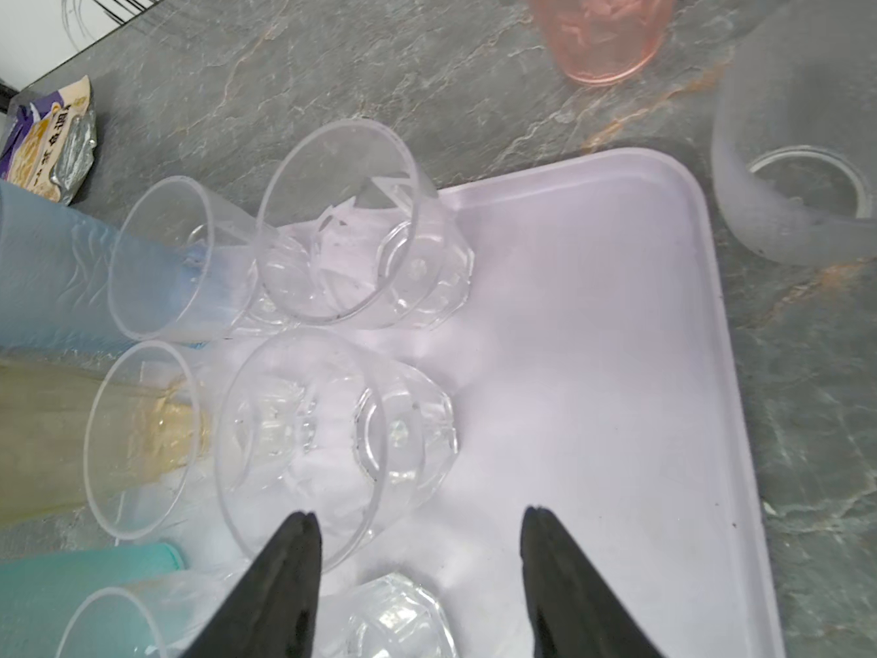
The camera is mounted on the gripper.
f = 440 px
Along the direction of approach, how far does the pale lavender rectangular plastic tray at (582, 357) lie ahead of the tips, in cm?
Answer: 11.1
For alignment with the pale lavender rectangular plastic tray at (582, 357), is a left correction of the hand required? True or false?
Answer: false
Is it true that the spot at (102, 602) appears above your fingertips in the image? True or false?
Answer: false
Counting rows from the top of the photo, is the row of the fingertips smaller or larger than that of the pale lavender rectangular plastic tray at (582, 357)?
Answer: larger
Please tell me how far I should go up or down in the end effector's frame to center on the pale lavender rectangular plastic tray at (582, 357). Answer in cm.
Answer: 3.6 down
